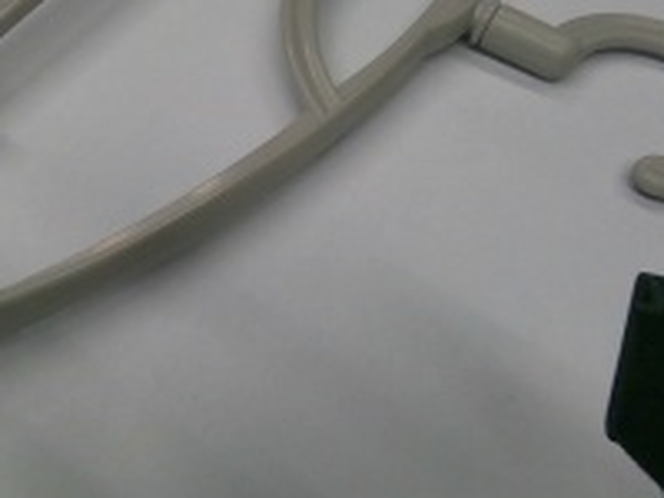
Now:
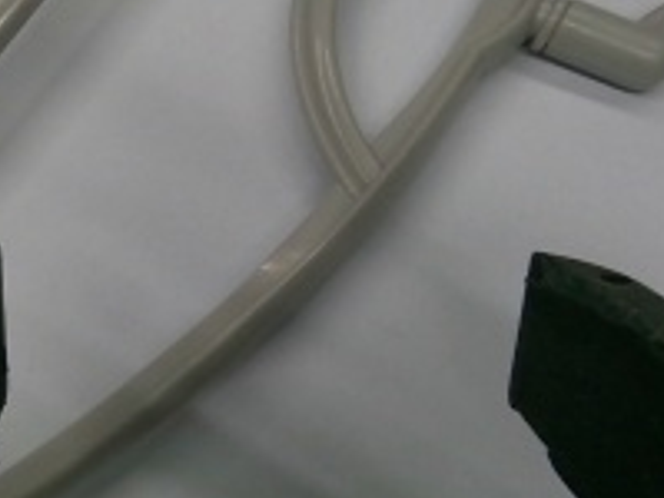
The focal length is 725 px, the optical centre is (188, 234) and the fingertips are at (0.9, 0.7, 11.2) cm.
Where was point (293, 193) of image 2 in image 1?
[271, 119]
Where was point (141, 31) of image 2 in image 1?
[159, 2]
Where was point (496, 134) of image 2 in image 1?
[435, 99]
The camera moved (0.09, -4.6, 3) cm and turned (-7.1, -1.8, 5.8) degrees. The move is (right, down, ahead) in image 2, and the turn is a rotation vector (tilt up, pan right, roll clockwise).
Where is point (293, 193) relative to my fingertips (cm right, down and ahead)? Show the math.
Match in image 1: (271, 119)
Lens distortion: small
Without the rotation = (271, 119) rotated by (7.1, 1.8, -5.8) degrees = (280, 15)
Parallax in y = 15 − 193 = -178 px
Pixels from centre = 15 − 234 = -219 px
Depth = (focal length × move down − pixels from centre × move ahead) / parallax = (725 × (-4.6) − (-219) × 3) / (-178) = (-3335 − (-657)) / (-178) = -2678 / (-178) = 15.0 cm
Right of the camera = (x − centre x) × depth / focal length = (293 − 188) × 15.0 / 725 = 2.2 cm
Down from the camera = (y − centre y) × depth / focal length = (193 − 234) × 15.0 / 725 = -0.8 cm
From the fingertips = (right, down, depth) − fingertips = (2.2, -0.8, 15.0) − (0.9, 0.7, 11.2) = (1.3, -1.5, 3.8) cm
Is that point where the fingertips would close? no
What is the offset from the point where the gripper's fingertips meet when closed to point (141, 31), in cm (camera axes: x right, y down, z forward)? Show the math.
Match in image 1: (159, 2)
Lens distortion: small
Without the rotation = (159, 2) rotated by (7.1, 1.8, -5.8) degrees = (152, -98)
Parallax in y = -98 − 31 = -129 px
Pixels from centre = -98 − 234 = -332 px
Depth = (focal length × move down − pixels from centre × move ahead) / parallax = (725 × (-4.6) − (-332) × 3) / (-129) = (-3335 − (-996)) / (-129) = -2339 / (-129) = 18.1 cm
Right of the camera = (x − centre x) × depth / focal length = (141 − 188) × 18.1 / 725 = -1.2 cm
Down from the camera = (y − centre y) × depth / focal length = (31 − 234) × 18.1 / 725 = -5.1 cm
From the fingertips = (right, down, depth) − fingertips = (-1.2, -5.1, 18.1) − (0.9, 0.7, 11.2) = (-2.1, -5.8, 6.9) cm
Is that point where the fingertips would close? no
